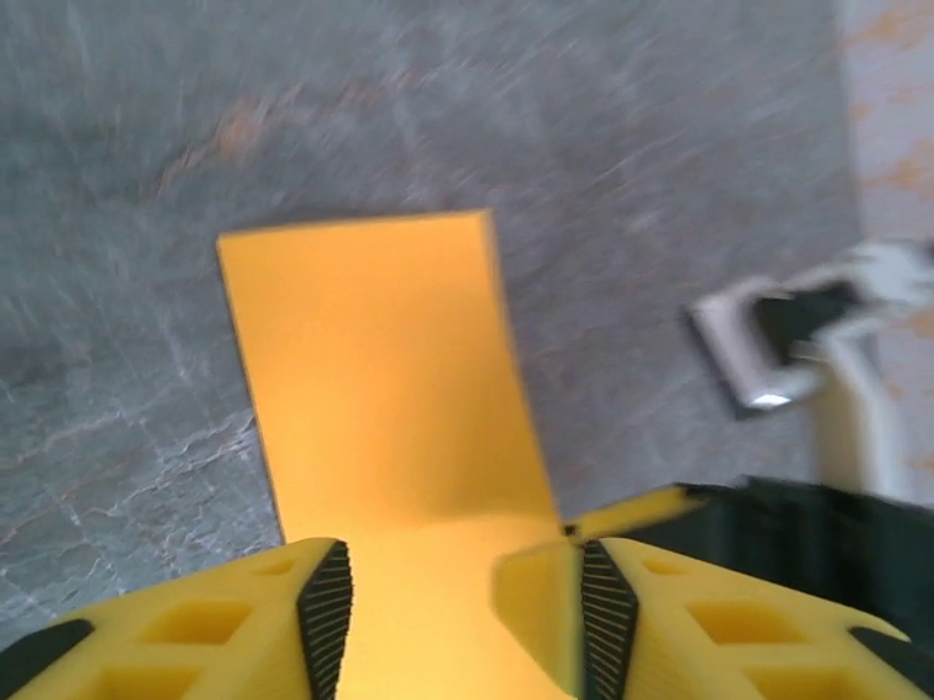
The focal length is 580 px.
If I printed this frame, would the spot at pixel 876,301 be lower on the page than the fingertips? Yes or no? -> No.
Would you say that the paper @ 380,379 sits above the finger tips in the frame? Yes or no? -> Yes.
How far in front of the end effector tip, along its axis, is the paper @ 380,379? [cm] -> The paper @ 380,379: 10.1 centimetres.
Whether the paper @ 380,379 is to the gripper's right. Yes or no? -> no
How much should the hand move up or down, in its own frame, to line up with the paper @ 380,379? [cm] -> Move the gripper 2.1 centimetres down.
